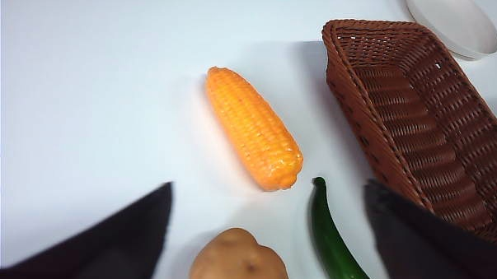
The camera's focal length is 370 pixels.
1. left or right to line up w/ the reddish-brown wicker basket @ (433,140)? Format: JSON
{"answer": "right"}
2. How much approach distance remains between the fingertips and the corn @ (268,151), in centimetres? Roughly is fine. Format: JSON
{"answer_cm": 17}
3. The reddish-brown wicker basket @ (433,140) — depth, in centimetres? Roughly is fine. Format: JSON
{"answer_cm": 45}
